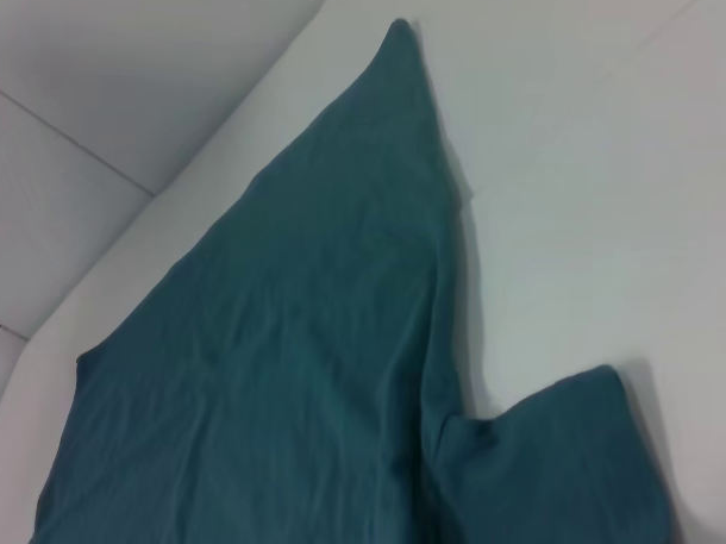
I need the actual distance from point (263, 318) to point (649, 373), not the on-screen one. 33 centimeters
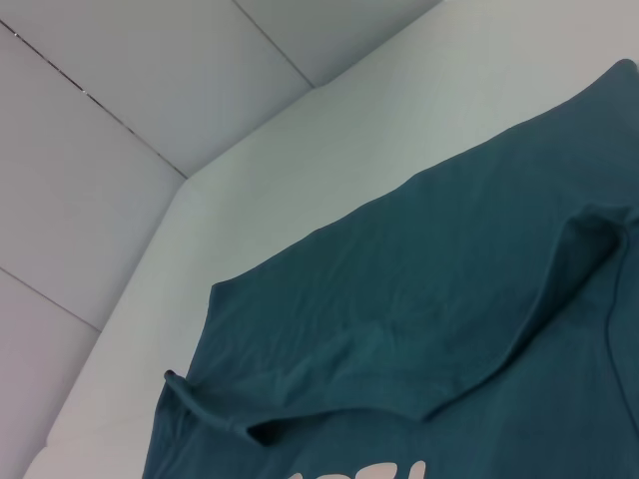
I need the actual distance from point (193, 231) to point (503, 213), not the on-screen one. 65 centimeters
